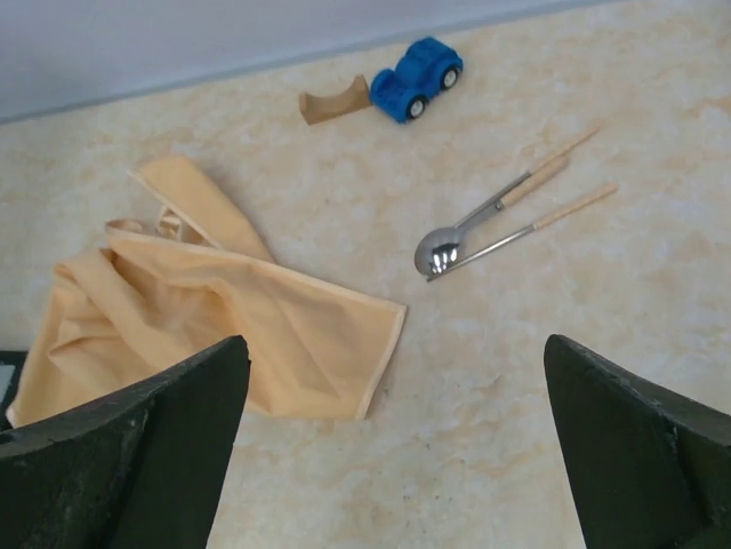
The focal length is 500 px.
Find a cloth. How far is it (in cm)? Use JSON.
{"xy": [185, 285], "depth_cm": 46.4}
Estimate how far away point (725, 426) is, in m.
0.083
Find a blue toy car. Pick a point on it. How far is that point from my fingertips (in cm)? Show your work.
Where the fingertips would meet: pixel (396, 346), depth ≈ 14.9 cm
Blue toy car: pixel (407, 86), depth ≈ 50.6 cm
Forward = object depth - fingertip depth = 50.6 - 14.9 = 35.7 cm
Right of the fingertips ≈ 0.2 cm
Down from the fingertips ≈ -21.7 cm
Total distance = √(forward² + right² + down²) = √(35.7² + 0.2² + (-21.7)²) = 41.8 cm
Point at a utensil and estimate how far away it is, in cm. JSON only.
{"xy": [605, 189], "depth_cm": 43.4}
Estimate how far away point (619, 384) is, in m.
0.103
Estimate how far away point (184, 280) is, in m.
0.464
